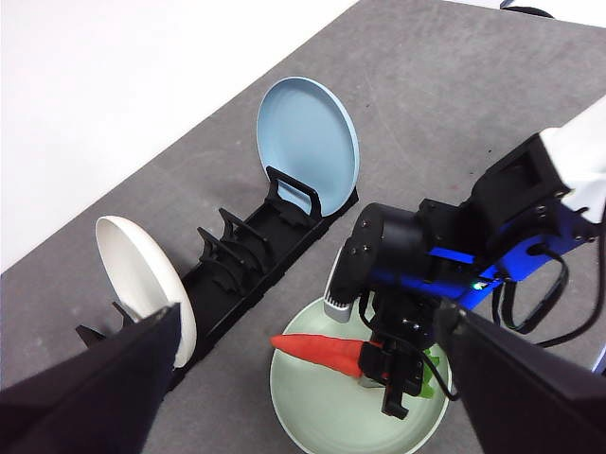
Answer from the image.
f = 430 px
(1) how far till the fingertips are even with the carrot at column 317, row 349
I need it in meters. A rough figure will do.
Solution: 0.23 m
(2) How far ahead, along the approach direction, is the plate at column 317, row 411 from the gripper fingers? I need it in meters. A rough figure will do.
Solution: 0.26 m
(3) Compute the x-y correction (end-effector frame, no approach) needed to point the gripper at the carrot at column 317, row 349. I need it in meters. A rough figure will do.
Solution: Right by 0.01 m, down by 0.18 m
